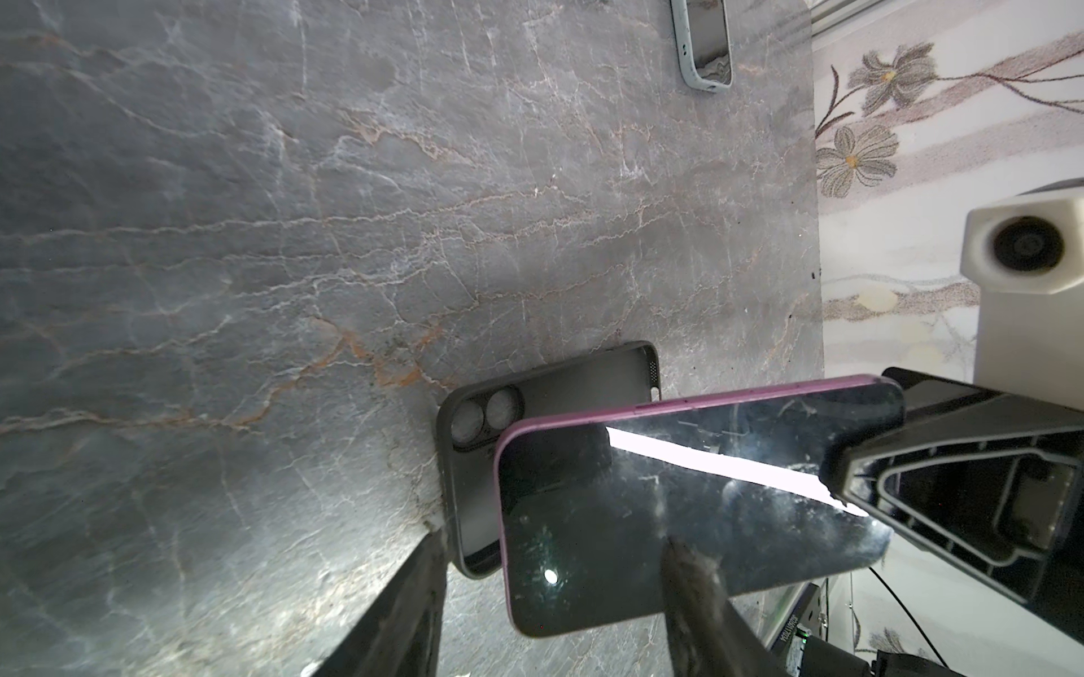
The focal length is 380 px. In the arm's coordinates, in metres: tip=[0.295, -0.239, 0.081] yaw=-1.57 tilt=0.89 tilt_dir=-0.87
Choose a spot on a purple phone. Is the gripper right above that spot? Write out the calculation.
Purple phone: at (675, 487)
Where the gripper would land: (422, 482)
Offset right in the image ~ 0.052 m
Offset up in the image ~ 0.005 m
Image right, in the arm's axes = (cos(yaw), sin(yaw)) = (cos(-1.57), sin(-1.57)) = (0.001, -1.000)
Image up, in the arm's axes = (-sin(yaw), cos(yaw)) = (1.000, 0.001)
Move = offset right * image right + offset up * image up = 0.052 * (0.001, -1.000) + 0.005 * (1.000, 0.001) = (0.005, -0.052) m
Target = tip + move = (0.295, -0.239) + (0.005, -0.052) = (0.300, -0.291) m
Length of the move = sqrt(0.005**2 + (-0.052)**2) = 0.052 m
Lined up (within 0.02 m)? 0.052 >= 0.02, so no
